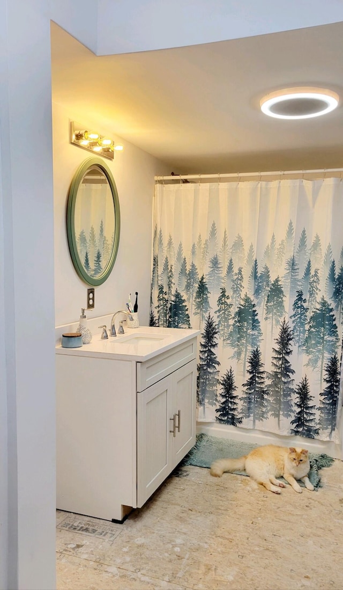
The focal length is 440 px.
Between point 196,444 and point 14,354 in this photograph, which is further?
point 196,444

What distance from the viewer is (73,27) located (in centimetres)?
158

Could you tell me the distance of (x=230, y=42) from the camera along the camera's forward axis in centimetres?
162

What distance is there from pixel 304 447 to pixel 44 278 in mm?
2622

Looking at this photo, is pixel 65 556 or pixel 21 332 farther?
pixel 65 556

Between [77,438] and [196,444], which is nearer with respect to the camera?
[77,438]

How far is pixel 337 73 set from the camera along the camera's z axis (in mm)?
1902

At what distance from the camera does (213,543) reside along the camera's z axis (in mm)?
2139

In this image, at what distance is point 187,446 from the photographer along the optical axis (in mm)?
2994

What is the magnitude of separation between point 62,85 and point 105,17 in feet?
1.41

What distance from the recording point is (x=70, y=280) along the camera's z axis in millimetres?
2553

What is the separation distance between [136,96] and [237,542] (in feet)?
7.37

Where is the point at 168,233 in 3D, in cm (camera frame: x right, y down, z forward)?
(-3, -49, 352)

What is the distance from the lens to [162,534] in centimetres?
220

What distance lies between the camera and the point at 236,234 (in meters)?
3.34

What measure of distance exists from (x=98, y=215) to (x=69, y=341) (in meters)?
0.84

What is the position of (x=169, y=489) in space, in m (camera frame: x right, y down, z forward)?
(-0.01, 1.17, 2.65)

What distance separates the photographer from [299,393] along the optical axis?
323 centimetres

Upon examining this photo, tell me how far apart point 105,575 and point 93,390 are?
838mm

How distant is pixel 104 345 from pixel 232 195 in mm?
1570

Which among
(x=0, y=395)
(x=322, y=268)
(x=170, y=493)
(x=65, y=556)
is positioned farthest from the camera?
(x=322, y=268)

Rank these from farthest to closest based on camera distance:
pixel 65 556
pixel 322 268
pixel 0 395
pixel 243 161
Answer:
1. pixel 243 161
2. pixel 322 268
3. pixel 65 556
4. pixel 0 395

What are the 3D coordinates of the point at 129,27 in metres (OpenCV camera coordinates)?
(-0.16, -1.04, 1.71)
